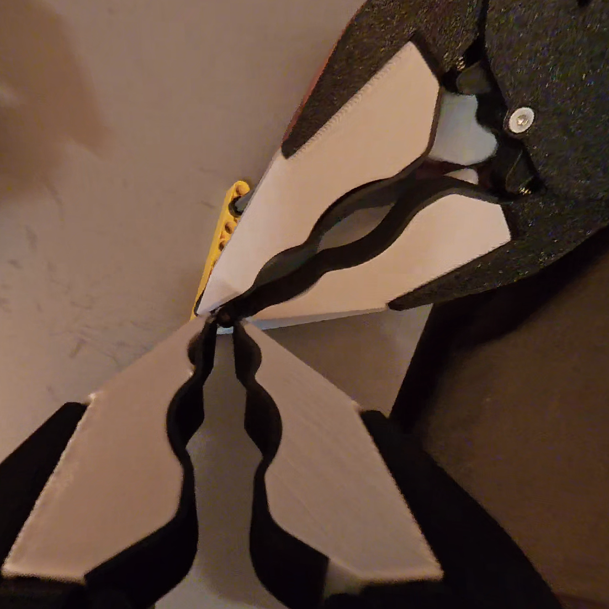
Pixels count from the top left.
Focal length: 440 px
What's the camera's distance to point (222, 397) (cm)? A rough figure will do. 18
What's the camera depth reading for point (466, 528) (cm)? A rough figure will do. 7
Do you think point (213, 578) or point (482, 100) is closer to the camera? point (482, 100)
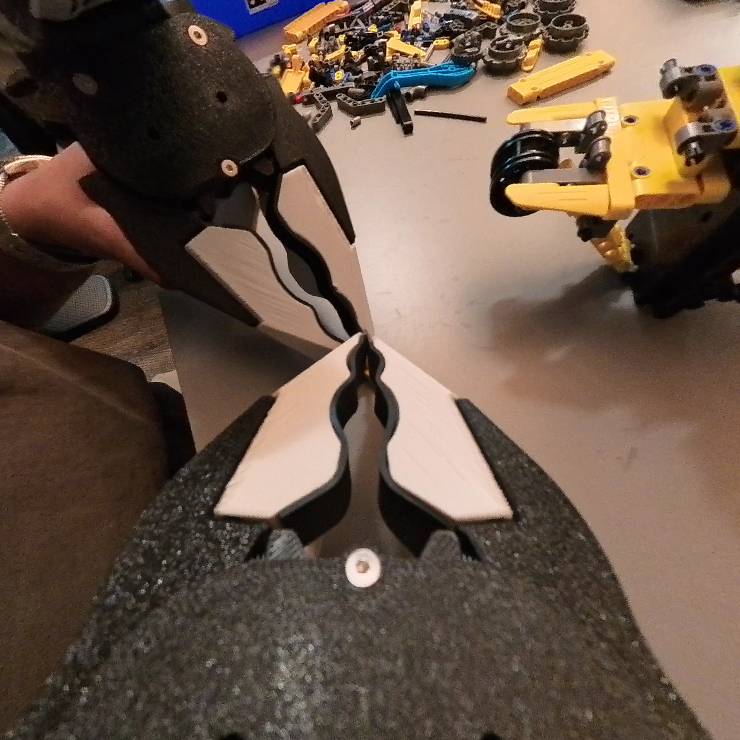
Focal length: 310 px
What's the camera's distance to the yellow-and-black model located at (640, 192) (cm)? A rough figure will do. 12
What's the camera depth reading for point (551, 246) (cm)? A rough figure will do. 20
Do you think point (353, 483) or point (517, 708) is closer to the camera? point (517, 708)
